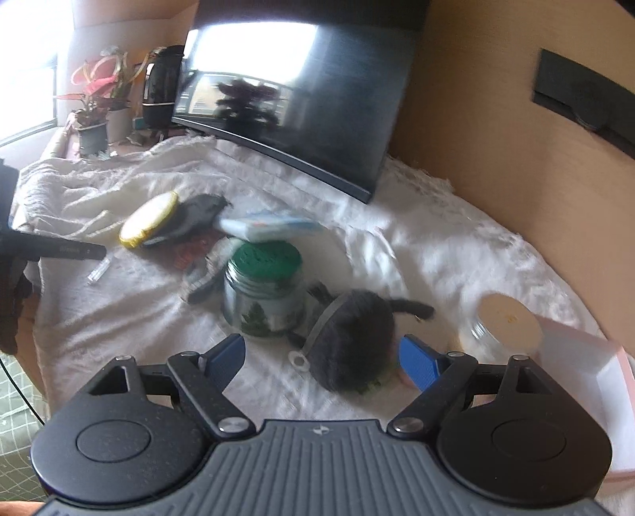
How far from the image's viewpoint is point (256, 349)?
0.895 ft

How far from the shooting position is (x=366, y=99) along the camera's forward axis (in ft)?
1.135

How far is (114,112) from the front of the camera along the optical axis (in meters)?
0.742

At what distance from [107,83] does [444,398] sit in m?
0.882

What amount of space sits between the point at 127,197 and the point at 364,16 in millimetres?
490

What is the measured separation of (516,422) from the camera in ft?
0.160

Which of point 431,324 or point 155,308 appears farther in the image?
point 431,324

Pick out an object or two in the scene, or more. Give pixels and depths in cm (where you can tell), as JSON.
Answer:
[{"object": "cream jar", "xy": [504, 321], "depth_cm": 21.1}, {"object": "pink box", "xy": [595, 381]}, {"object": "white tube", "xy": [270, 226], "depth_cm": 27.6}, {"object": "mitt", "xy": [198, 216], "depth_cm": 32.7}, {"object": "green-lidded jar", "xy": [264, 289], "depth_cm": 24.8}, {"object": "black plush toy", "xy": [351, 337], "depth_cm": 21.3}]

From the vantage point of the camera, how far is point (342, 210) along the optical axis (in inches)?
18.10

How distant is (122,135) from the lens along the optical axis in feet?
2.664

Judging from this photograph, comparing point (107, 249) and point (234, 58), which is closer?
point (107, 249)

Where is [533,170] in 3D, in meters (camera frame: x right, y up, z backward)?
(0.297, 0.133, -0.320)

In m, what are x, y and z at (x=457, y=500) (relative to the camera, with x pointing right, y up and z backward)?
(0.023, -0.039, -0.034)

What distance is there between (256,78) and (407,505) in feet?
2.002

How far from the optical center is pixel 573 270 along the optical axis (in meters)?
0.311

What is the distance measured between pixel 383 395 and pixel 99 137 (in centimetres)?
89.9

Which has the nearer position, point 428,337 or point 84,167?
point 428,337

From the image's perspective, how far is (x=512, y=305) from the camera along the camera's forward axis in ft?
0.751
